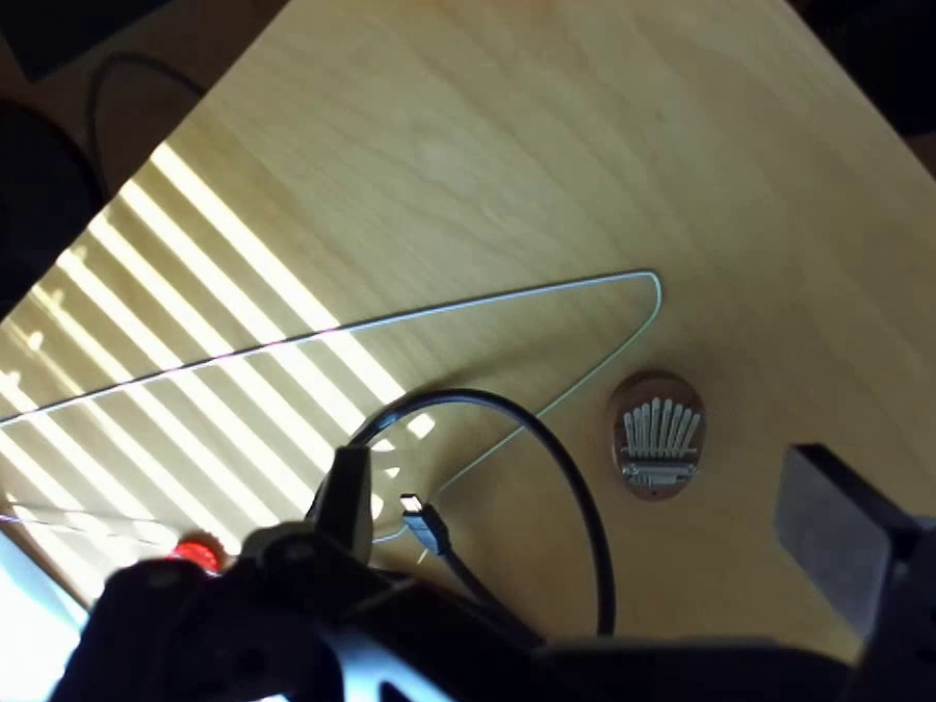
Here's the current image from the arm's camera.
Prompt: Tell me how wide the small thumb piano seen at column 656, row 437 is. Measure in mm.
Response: approx. 49 mm

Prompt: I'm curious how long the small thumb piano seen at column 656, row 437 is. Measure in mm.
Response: approx. 71 mm

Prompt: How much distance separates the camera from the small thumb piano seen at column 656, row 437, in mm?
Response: approx. 403 mm

